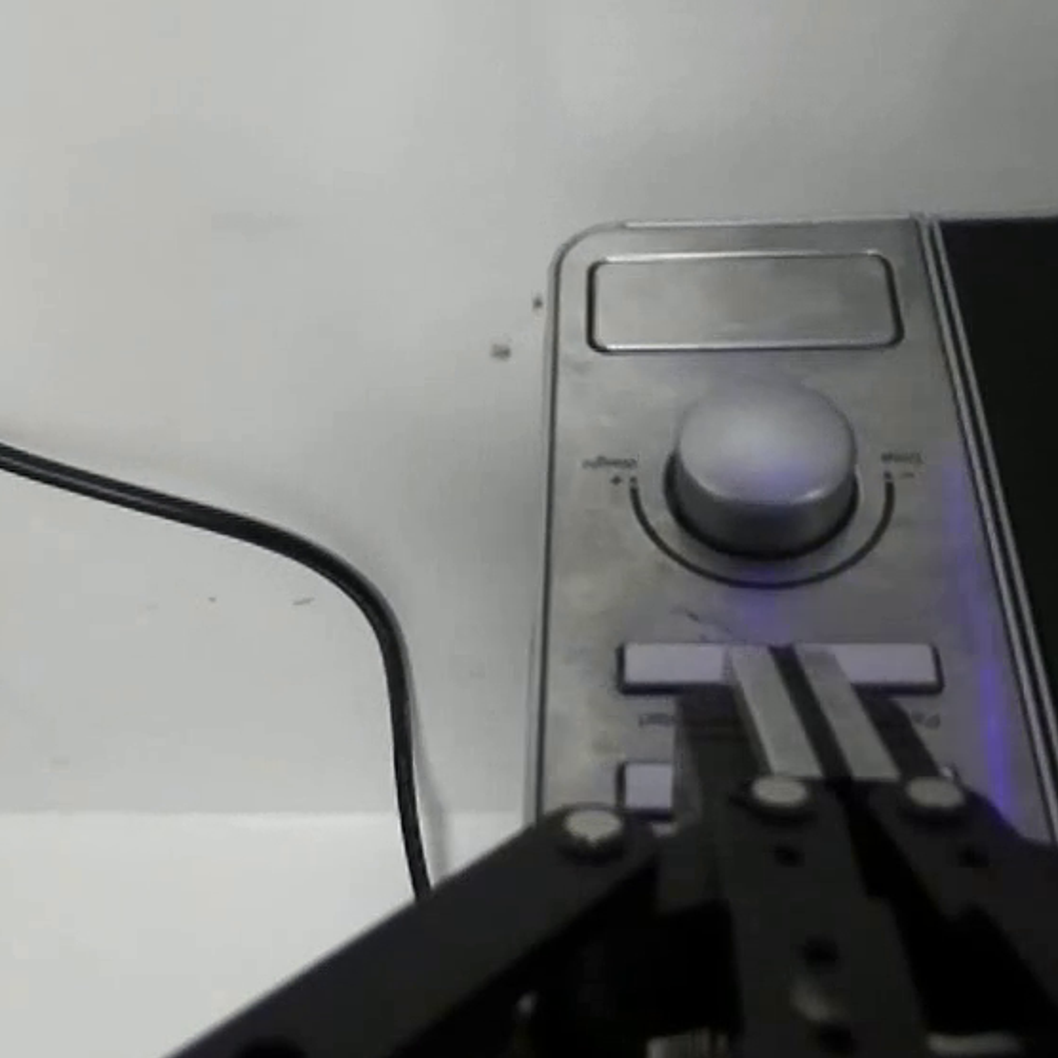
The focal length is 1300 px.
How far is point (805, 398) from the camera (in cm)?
22.4
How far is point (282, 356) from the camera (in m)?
0.328
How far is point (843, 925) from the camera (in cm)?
10.0
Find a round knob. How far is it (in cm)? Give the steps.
Pixel: (765, 455)
Edge pixels: (666, 470), (857, 470)
Span in pixels = 857 - 666 = 191 px
Physical span ~ 3.1 cm
Distance from the camera = focal length * physical span / span in pixels = 1300 * 3.1 / 191 = 21.1 cm
